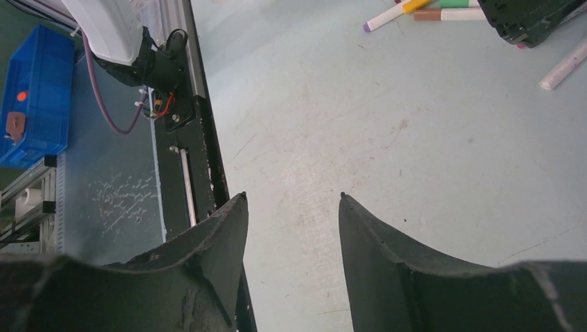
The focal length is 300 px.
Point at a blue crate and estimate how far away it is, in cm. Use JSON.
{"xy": [39, 75], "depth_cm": 74.2}
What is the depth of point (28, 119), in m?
0.68
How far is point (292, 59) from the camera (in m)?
0.44
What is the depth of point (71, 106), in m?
0.78
